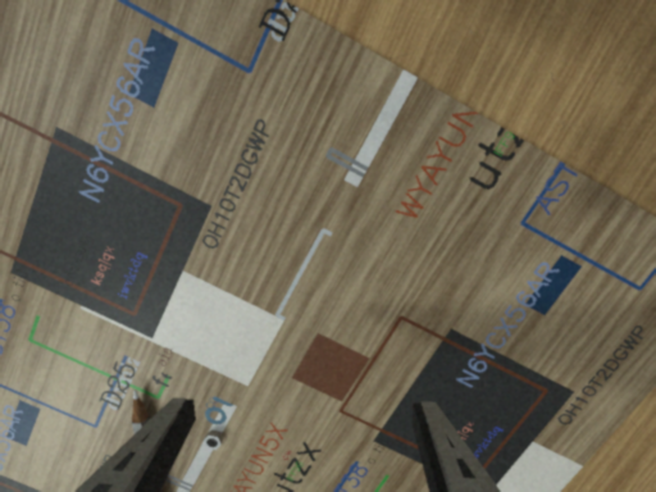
In this image, the depth of the nut near (210,442) is roughly 238 millimetres.
The point at (227,139) lies at a distance from the point at (44,39) of about 94 millimetres.
Seen from the camera, the point at (358,68) lies at a depth of 180 millimetres.
Along the camera's viewing axis, the point at (227,139) is 190 millimetres out.
The point at (418,183) and the nut near (210,442) sit about 197 millimetres from each other.
